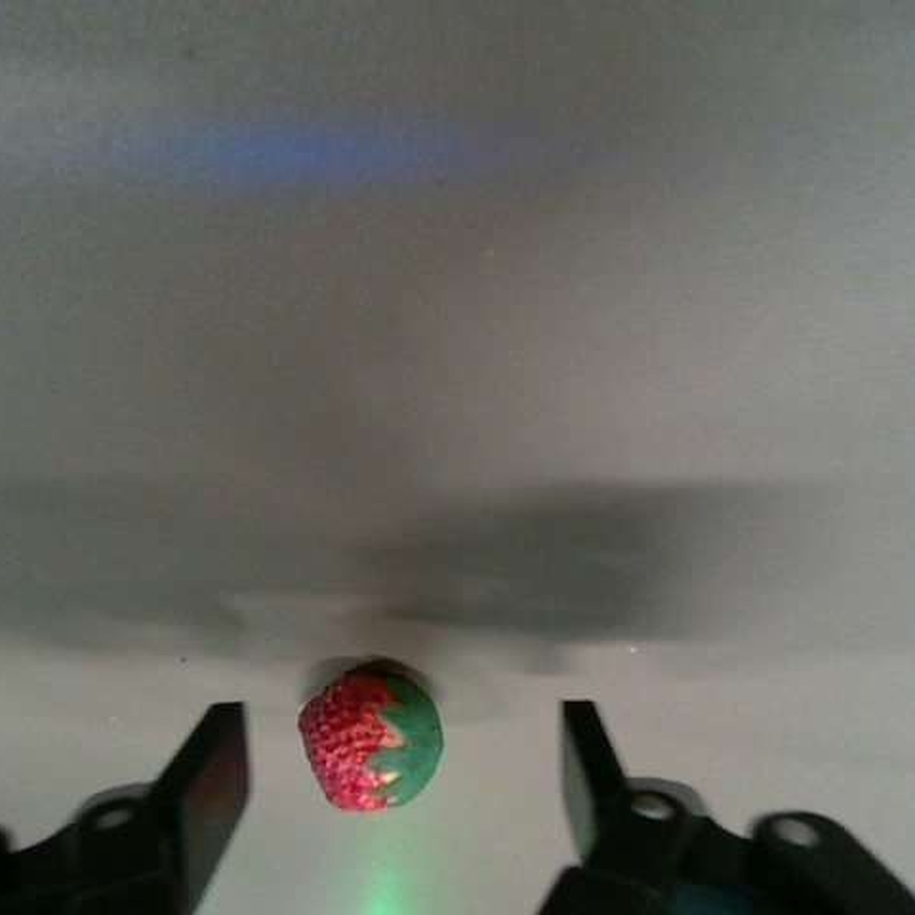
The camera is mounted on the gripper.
how far left or right do the fingers have to go to be in line with the strawberry
Measure in cm.

Just about 0.7cm left.

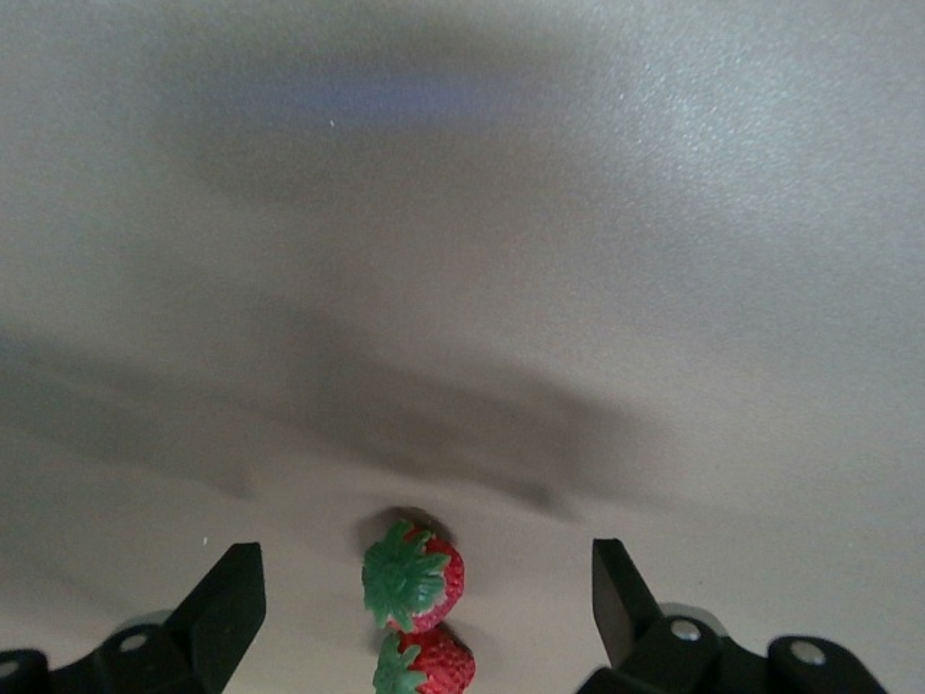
how far left or right do the fingers have to go to be in line with the strawberry near (412, 570)
Measure in cm.

Just about 0.5cm left.

